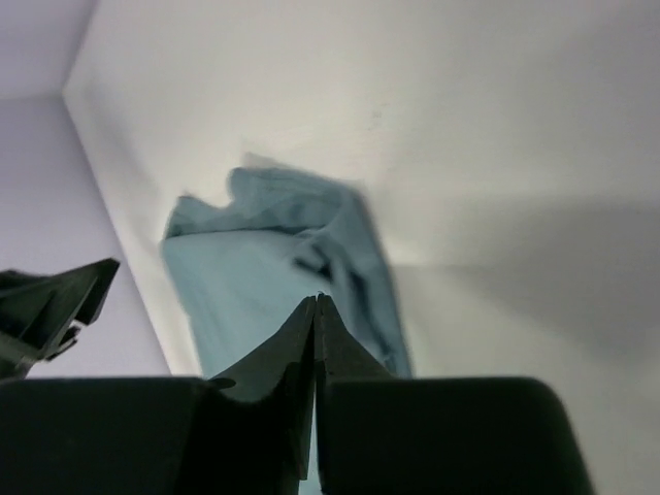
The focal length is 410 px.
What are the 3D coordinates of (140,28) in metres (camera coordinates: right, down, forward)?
(-0.146, -0.170, 0.308)

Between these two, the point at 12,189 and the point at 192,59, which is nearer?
the point at 192,59

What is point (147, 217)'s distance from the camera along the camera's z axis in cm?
51.0

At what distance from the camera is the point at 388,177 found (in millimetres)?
159

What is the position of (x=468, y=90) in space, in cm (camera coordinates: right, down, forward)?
(4.1, -4.8, 12.0)

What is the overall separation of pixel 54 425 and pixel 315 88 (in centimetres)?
16.6

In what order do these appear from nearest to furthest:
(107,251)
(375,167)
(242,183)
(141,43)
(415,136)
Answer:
(415,136) < (375,167) < (242,183) < (141,43) < (107,251)

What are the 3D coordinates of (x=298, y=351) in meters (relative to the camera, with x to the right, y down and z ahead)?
(-0.008, 0.023, 0.093)

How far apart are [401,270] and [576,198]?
0.077m

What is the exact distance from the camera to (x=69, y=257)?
0.724 metres

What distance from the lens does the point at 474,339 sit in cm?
15.3

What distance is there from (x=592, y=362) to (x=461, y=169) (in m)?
0.070

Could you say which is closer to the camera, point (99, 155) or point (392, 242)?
point (392, 242)

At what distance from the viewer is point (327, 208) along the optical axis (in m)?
0.194

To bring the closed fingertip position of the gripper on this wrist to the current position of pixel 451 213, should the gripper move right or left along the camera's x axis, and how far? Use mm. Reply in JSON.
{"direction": "right", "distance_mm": 46}

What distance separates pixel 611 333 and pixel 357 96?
4.55 inches

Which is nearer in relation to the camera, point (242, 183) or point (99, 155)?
point (242, 183)

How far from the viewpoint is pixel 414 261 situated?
0.537 ft

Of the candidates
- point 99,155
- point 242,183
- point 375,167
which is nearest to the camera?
point 375,167

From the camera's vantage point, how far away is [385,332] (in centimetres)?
18.4

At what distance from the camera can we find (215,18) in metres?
0.218

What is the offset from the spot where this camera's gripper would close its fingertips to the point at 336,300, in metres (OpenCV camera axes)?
(0.007, 0.004, 0.036)

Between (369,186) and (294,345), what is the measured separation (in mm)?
91

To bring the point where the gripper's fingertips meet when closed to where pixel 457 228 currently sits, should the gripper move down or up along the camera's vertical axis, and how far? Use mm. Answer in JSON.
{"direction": "up", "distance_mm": 27}

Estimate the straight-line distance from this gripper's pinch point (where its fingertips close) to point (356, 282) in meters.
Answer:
0.038

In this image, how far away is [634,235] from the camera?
10.0cm
